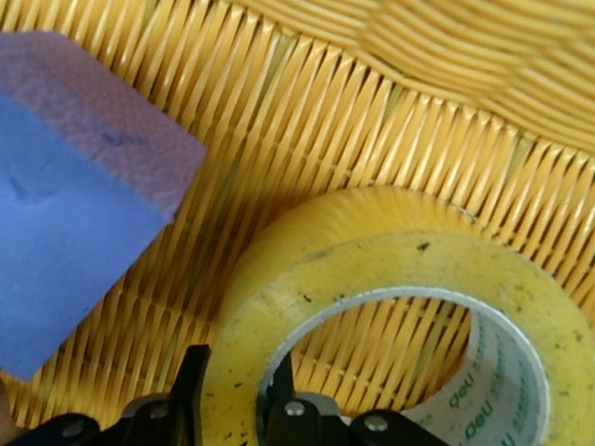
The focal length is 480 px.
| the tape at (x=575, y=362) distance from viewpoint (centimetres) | 13.1 |
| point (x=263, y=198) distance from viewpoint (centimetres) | 16.0 |
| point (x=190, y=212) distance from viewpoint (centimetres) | 16.0 |
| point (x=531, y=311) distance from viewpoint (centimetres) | 12.6 |
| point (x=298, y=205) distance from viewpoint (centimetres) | 16.0 |
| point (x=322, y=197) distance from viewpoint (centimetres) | 15.5 |
